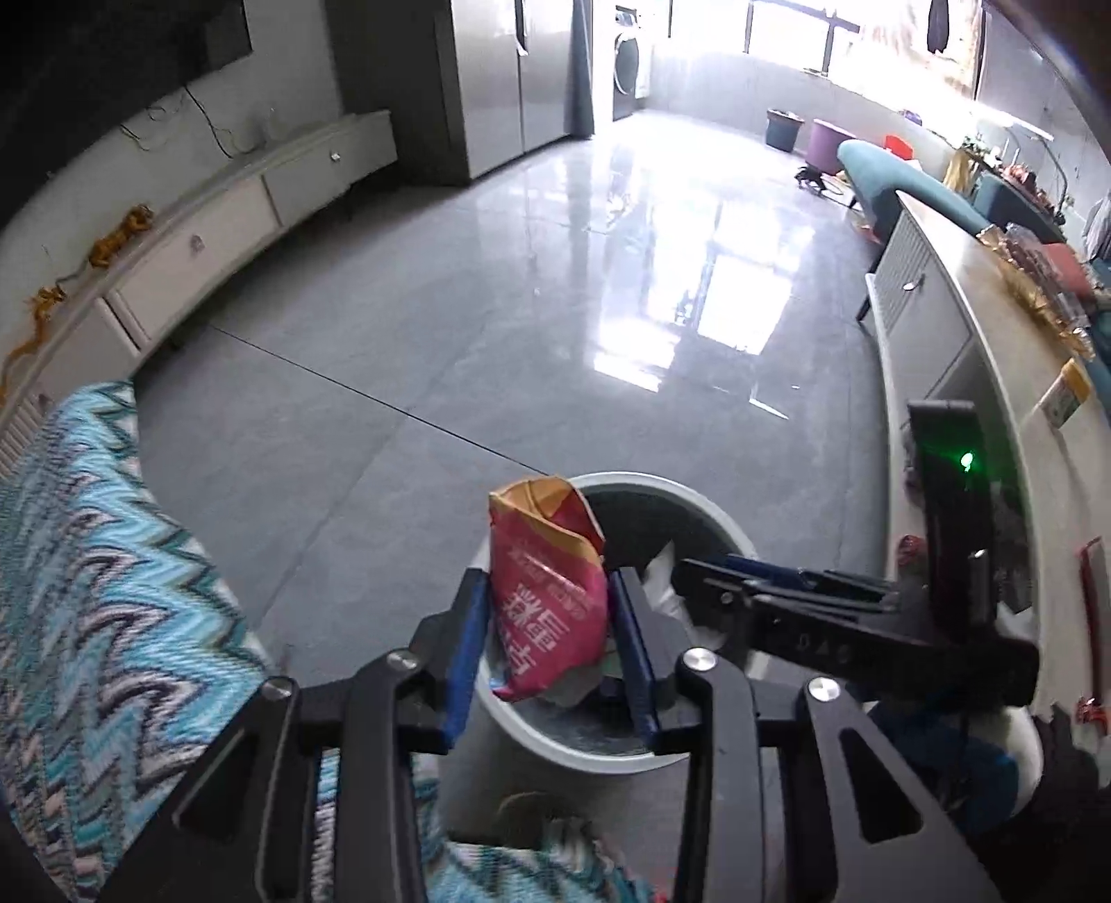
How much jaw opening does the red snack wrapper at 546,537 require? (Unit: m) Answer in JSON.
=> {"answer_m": 0.030}
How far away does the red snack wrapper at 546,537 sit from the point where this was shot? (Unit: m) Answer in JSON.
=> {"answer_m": 0.113}
